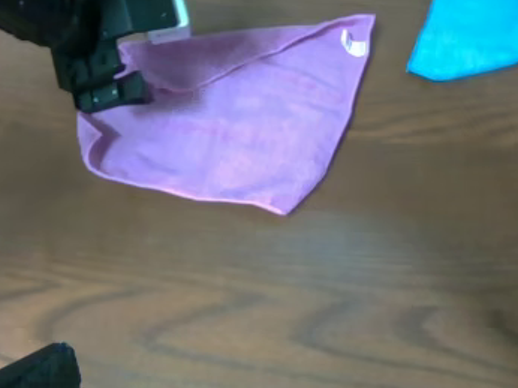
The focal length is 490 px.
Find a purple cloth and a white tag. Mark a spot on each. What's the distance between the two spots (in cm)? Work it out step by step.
Purple cloth: at (231, 140), depth ≈ 52.6 cm
White tag: at (357, 48), depth ≈ 57.9 cm
Difference in the image plane ≈ 18.3 cm
Depth difference = 57.9 − 52.6 = 5.3 cm
Distance = √(difference in the image plane² + depth difference²) = √(18.3² + 5.3²) = 19.1 cm
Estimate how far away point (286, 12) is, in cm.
62.7
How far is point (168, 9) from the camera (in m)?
0.42
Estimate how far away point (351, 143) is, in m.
0.52
